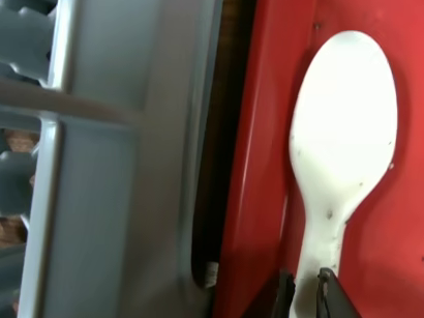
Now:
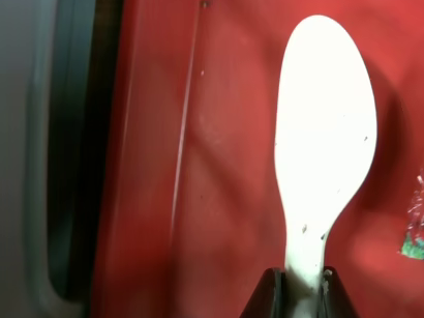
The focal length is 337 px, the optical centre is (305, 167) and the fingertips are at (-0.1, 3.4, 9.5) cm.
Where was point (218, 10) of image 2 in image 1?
[329, 31]
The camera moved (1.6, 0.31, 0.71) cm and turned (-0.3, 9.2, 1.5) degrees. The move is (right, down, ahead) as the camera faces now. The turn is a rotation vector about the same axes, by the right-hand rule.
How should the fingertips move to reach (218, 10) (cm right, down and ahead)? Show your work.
Same point in image 1: (329, 31)
Lens distortion: small
With the camera's turn undone = (329, 31) rotated by (0.3, -9.2, -1.5) degrees = (271, 29)
Shift in x = 271 - 218 = 53 px
Pixels from centre = 271 - 305 = -34 px
Depth = (focal length * move right - pixels from centre * move ahead) / shift = (337 * 1.6 - (-34) * 0.71) / 53 = (539.2 - (-24.14)) / 53 = 563.34 / 53 = 10.6 cm
Right of the camera = (x - centre x) * depth / focal length = (218 - 305) * 10.6 / 337 = -2.7 cm
Down from the camera = (y - centre y) * depth / focal length = (10 - 167) * 10.6 / 337 = -4.9 cm
From the fingertips = (right, down, depth) - fingertips = (-2.7, -4.9, 10.6) - (-0.1, 3.4, 9.5) = (-2.6, -8.3, 1.1) cm
If I closed now, would that point be between the fingertips? no
